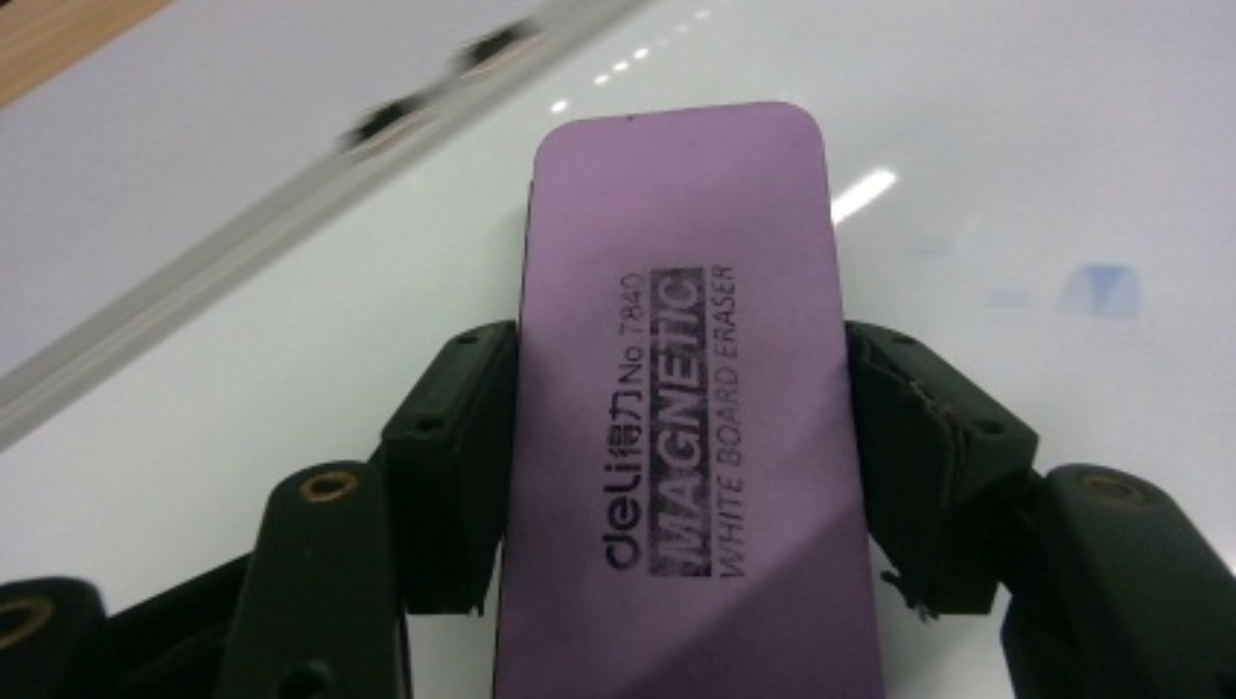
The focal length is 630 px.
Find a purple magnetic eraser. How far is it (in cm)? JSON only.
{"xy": [689, 575], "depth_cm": 7.6}
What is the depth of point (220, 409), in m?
0.138
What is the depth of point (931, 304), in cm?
12.0
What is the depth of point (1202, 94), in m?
0.127
